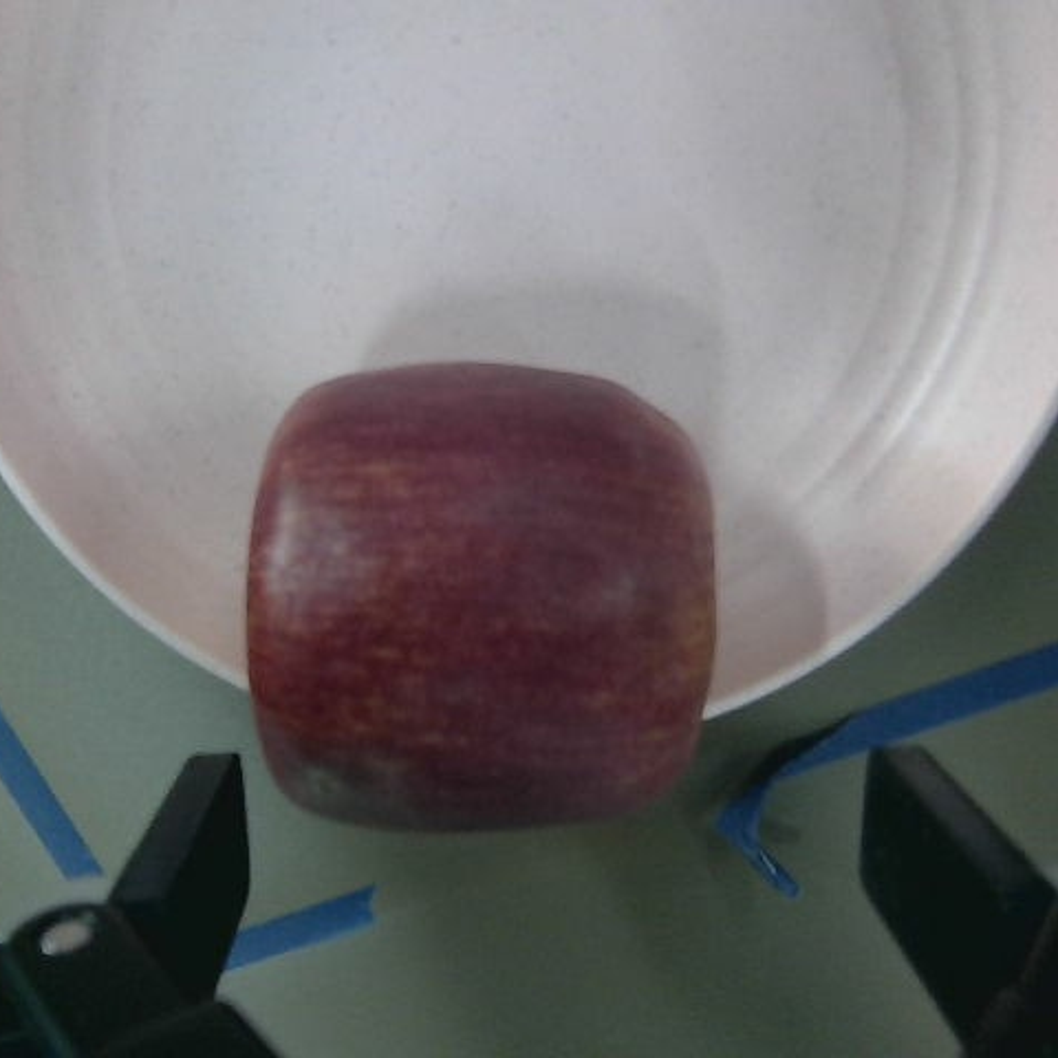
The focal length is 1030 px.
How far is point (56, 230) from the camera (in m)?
0.184
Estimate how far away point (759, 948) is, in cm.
23.8
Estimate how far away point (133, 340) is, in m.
0.191
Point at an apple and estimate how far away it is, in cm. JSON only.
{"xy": [483, 585], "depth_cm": 13.5}
